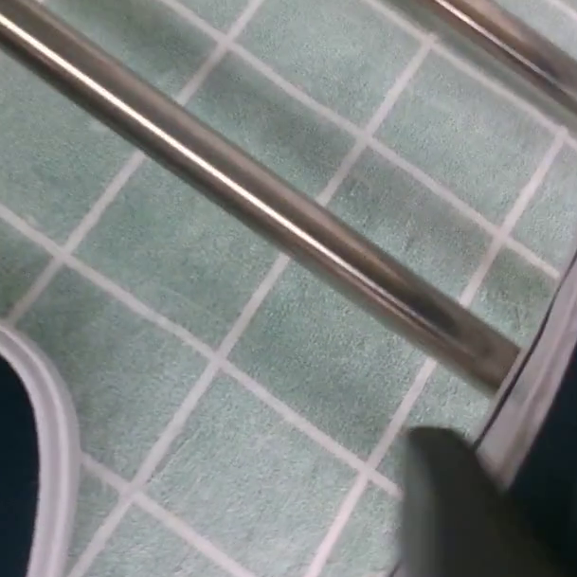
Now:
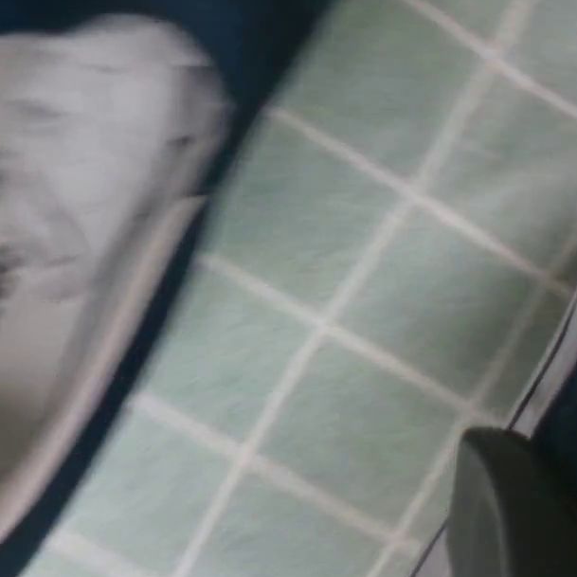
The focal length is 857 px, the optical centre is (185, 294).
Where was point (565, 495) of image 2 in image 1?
on the gripper
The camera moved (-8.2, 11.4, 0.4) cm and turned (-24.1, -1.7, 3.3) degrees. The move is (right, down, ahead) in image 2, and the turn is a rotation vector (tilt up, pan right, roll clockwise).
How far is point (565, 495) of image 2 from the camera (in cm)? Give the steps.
Match in image 1: it moves with the camera, so can't triangulate
Depth by eye ≈ 9.4 cm
